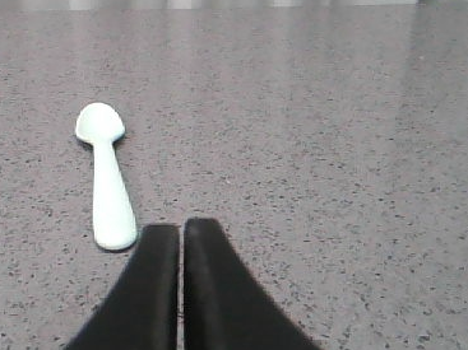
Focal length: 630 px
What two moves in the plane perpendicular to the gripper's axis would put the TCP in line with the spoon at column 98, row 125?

0.047 metres left, then 0.098 metres down

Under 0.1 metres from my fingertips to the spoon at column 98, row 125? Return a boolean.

false

